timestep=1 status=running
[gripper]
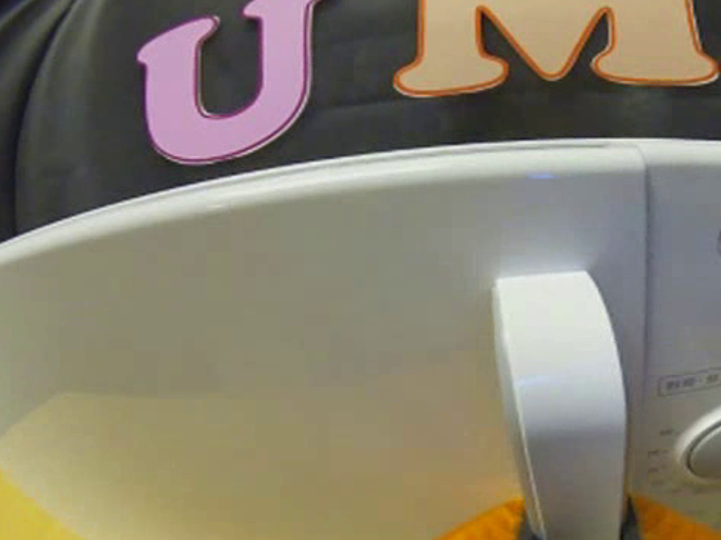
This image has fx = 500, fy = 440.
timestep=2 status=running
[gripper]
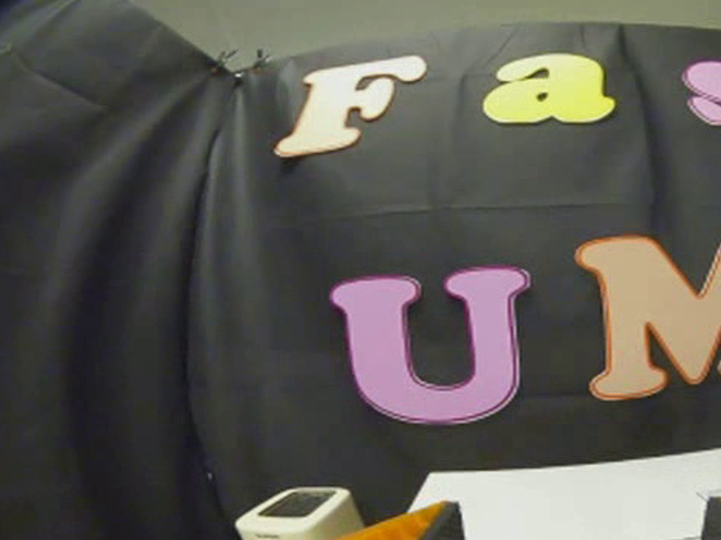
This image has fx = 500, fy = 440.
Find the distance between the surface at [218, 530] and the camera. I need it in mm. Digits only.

706

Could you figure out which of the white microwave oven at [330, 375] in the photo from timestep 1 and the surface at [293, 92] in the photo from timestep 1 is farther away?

surface at [293, 92] in the photo from timestep 1

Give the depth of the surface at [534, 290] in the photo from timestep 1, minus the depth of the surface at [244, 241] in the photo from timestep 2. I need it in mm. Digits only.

-646

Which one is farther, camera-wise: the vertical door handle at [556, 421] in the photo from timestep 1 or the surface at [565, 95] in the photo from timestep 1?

surface at [565, 95] in the photo from timestep 1

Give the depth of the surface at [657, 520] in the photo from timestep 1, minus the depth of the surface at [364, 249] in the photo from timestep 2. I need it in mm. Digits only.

-572

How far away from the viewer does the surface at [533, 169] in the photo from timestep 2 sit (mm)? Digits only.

603

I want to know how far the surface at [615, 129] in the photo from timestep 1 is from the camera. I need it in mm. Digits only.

472

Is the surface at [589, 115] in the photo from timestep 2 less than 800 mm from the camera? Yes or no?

yes

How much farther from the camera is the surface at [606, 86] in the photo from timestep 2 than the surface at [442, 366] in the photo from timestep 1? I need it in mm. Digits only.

467

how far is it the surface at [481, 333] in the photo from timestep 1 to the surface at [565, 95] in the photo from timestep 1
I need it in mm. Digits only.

473

